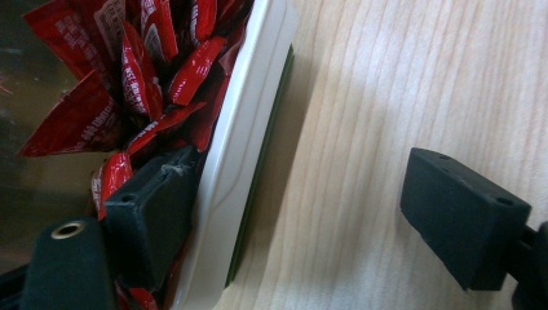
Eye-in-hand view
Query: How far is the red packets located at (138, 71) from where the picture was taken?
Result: 0.080 metres
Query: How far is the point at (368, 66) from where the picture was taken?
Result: 0.137 metres
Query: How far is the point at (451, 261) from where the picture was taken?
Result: 0.072 metres
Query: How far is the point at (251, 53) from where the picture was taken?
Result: 0.097 metres
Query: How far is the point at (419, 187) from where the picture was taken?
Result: 0.087 metres
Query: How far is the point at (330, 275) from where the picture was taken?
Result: 0.124 metres
